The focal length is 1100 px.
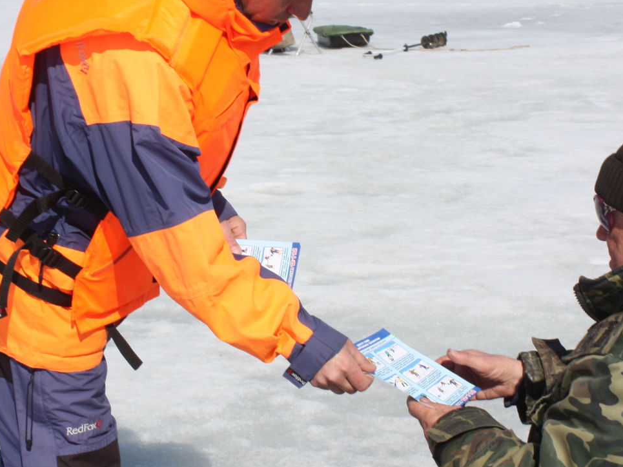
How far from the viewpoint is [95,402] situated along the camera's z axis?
7.06ft

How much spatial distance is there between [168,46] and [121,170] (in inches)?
8.9

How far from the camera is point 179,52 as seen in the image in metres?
1.83

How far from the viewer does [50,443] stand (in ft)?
6.89

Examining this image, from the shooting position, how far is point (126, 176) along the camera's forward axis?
5.83 feet

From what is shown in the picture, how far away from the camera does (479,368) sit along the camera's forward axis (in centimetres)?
208

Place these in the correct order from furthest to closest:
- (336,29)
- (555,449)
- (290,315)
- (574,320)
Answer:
(336,29), (574,320), (290,315), (555,449)

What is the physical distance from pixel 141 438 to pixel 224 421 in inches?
9.6

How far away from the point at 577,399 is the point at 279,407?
70.7 inches

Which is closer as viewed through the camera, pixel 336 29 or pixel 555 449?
pixel 555 449

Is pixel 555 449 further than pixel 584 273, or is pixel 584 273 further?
pixel 584 273

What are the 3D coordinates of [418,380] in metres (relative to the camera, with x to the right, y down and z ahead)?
(0.19, 0.26, 1.98)

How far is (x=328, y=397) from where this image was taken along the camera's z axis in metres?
3.36

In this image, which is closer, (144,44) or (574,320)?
(144,44)

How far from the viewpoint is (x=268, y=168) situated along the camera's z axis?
577 centimetres

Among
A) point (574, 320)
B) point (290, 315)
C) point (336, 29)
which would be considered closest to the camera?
point (290, 315)

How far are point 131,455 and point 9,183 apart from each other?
4.13 ft

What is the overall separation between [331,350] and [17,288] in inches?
24.1

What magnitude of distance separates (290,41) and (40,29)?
8.19 metres

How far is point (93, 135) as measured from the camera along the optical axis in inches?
70.5

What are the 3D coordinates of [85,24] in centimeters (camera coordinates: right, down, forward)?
(-38, -35, 180)

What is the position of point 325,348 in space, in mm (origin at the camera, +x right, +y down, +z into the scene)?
(23, 200, 1923)

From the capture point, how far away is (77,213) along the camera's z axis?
6.53ft
